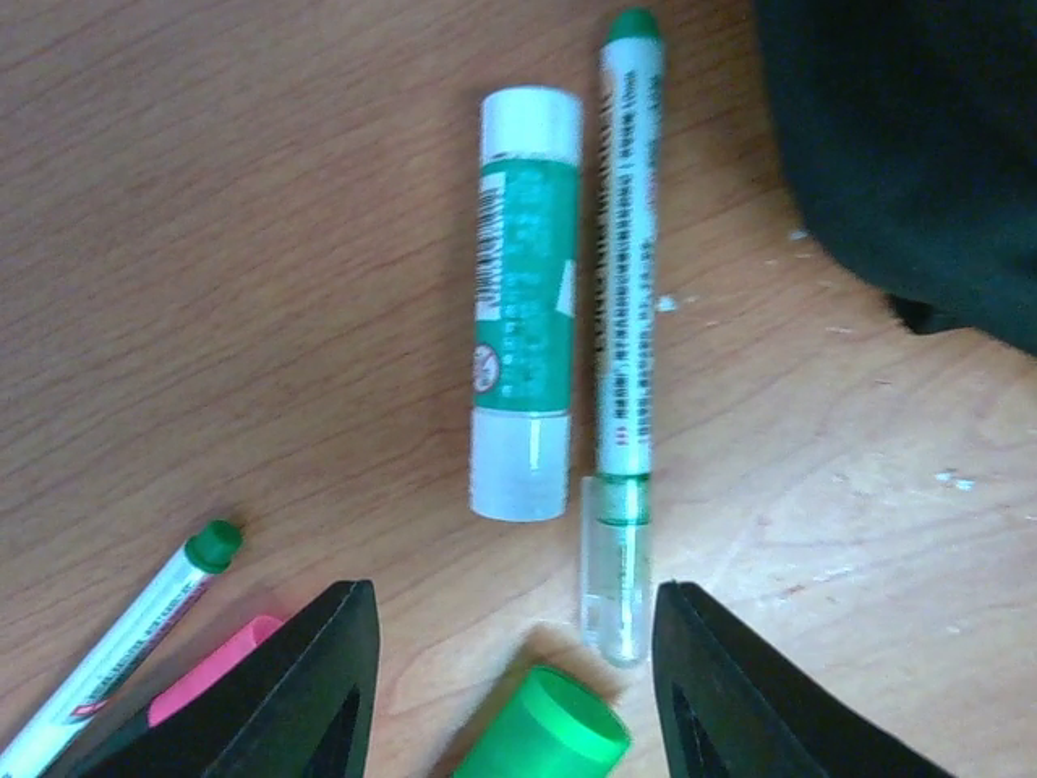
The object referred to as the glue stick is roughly 3.3 in long.
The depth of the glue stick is 4.8 in.
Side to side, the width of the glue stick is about 0.8 in.
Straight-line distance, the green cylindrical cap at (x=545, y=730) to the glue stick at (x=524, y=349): 3.1 in.
